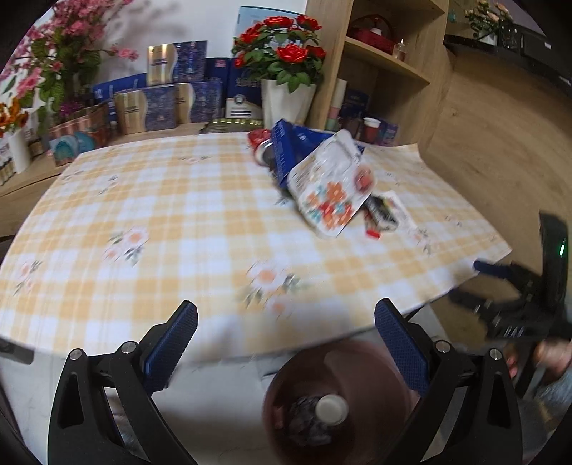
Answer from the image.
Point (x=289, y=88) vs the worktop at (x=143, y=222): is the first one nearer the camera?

No

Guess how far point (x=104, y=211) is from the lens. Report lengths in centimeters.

25.3

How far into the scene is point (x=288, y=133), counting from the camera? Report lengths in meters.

0.310

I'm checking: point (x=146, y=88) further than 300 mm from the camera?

Yes

